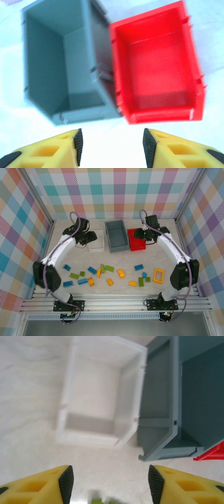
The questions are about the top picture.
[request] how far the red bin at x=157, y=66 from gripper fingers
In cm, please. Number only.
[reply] 21.7
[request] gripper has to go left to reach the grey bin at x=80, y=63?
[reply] yes
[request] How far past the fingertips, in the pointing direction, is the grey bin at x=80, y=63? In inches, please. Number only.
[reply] 10.5
